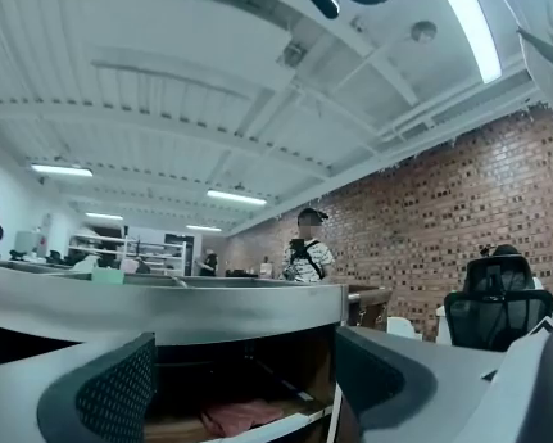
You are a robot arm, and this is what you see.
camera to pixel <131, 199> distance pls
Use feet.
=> 13.1 feet
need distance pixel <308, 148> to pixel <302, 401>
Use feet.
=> 10.4 feet
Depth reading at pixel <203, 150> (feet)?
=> 9.8 feet
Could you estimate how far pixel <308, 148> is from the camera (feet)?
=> 10.0 feet
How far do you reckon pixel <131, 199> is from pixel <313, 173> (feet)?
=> 14.0 feet
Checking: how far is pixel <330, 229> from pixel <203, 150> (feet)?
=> 8.5 feet
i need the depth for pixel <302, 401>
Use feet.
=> 1.2 feet
